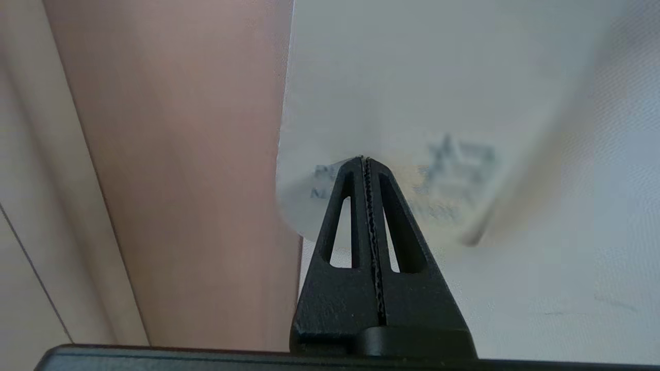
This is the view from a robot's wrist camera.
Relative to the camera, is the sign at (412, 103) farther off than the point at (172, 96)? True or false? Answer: false
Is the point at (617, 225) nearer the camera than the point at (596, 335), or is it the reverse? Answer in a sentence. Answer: I'd say the point at (617, 225).
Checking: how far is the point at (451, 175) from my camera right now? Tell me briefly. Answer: Around 17.2 cm.
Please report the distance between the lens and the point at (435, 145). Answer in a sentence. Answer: It's about 16.5 cm away.
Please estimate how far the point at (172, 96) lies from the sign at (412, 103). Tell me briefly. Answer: 24.5 cm
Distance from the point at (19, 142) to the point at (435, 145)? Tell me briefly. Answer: Roughly 40.1 cm.
